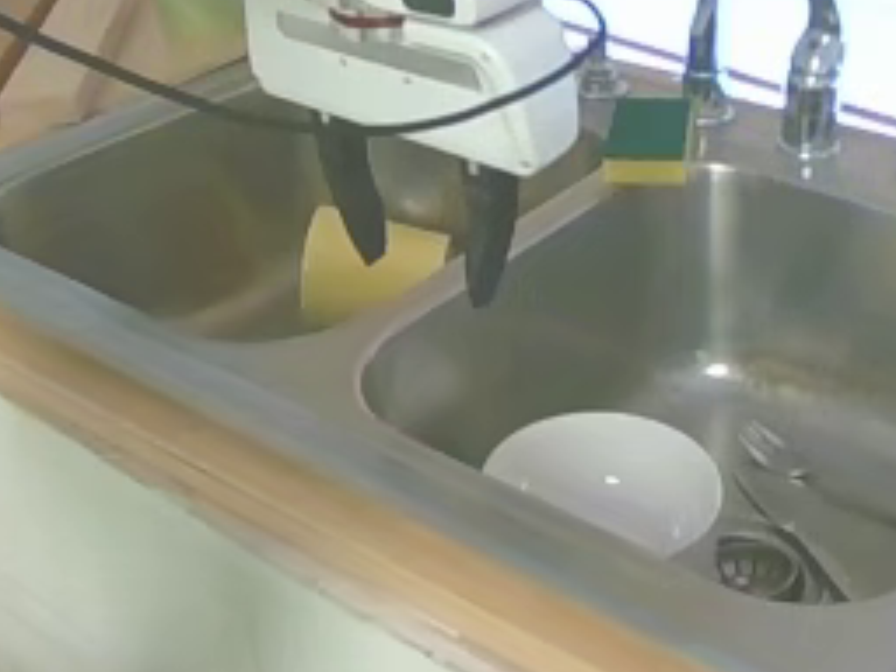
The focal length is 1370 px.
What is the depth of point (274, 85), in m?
0.74
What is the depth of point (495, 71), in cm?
62.3
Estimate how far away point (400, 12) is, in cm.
63.0
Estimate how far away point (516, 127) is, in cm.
63.5
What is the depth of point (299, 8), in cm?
70.2
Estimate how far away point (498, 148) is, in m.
0.65
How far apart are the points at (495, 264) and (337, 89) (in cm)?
12.2
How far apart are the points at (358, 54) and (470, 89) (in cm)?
7.7
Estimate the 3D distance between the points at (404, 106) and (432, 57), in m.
0.04
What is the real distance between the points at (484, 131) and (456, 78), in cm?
2.8
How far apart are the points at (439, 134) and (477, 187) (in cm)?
3.3
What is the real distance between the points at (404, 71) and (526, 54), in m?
0.08
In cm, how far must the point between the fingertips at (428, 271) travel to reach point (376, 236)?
4.1
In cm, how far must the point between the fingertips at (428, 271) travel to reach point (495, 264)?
5.6
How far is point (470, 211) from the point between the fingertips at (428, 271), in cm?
7.7
